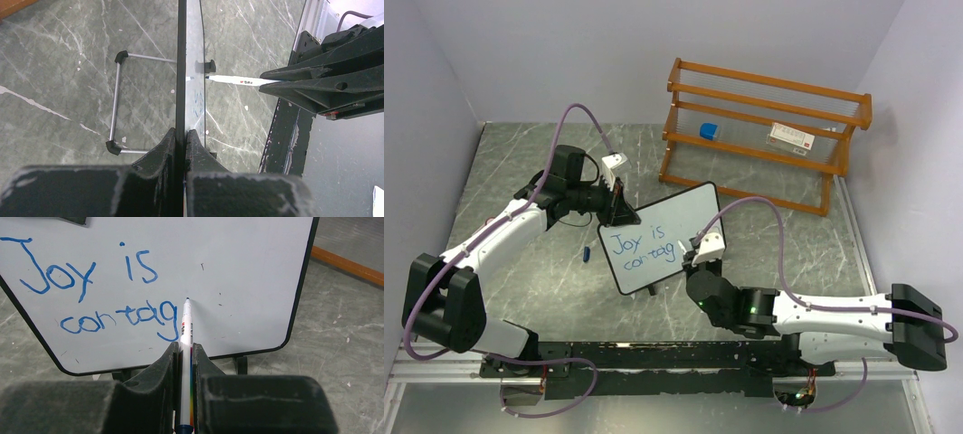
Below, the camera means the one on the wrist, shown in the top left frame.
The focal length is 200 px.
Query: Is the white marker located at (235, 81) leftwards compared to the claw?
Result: No.
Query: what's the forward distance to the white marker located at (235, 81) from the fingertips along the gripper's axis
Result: Roughly 0.094 meters.
